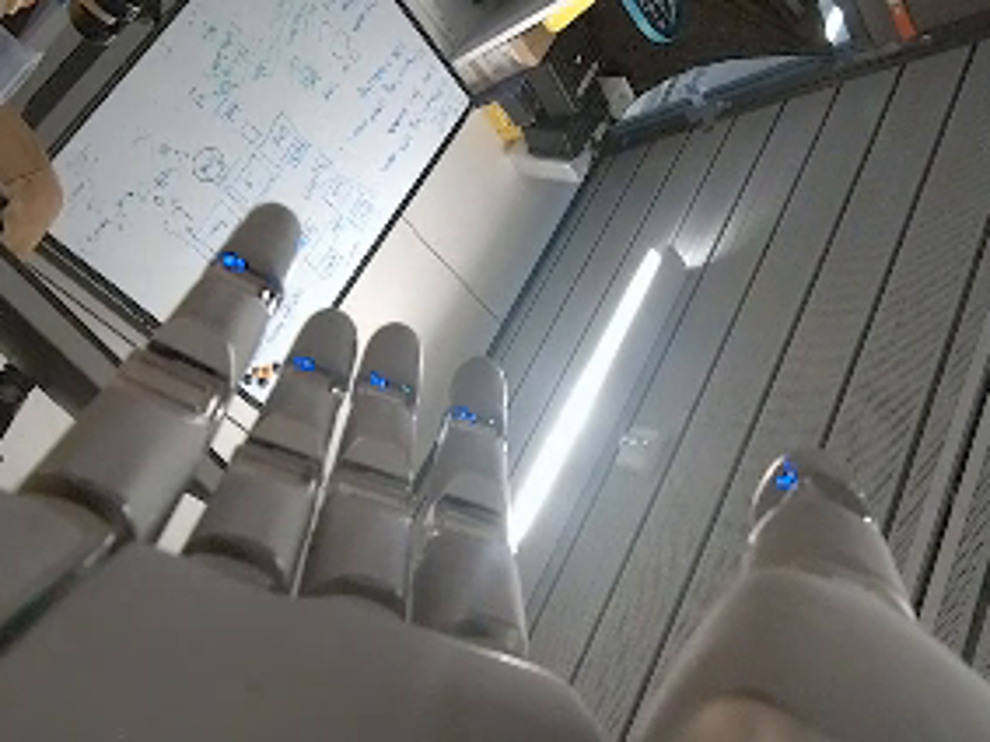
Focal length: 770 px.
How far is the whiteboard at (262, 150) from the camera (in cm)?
209.4
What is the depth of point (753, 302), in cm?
213.9
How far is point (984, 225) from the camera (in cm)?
178.9
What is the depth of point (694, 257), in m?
2.427
